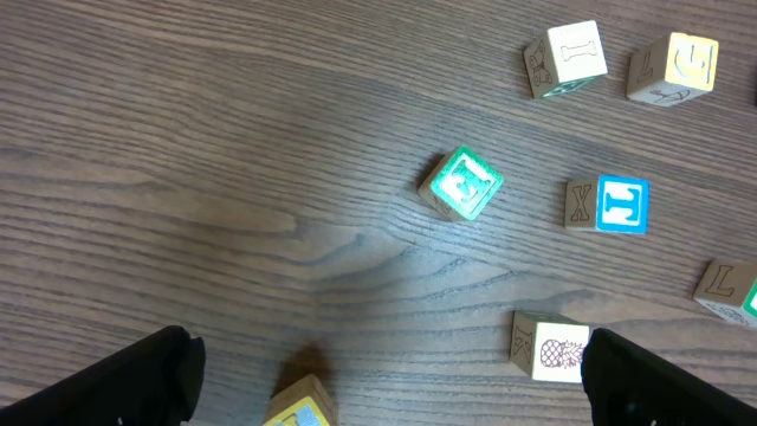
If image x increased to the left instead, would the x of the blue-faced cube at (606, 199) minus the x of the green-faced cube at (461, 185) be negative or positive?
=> Negative.
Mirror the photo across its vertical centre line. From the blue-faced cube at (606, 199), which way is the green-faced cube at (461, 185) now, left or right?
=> Right.
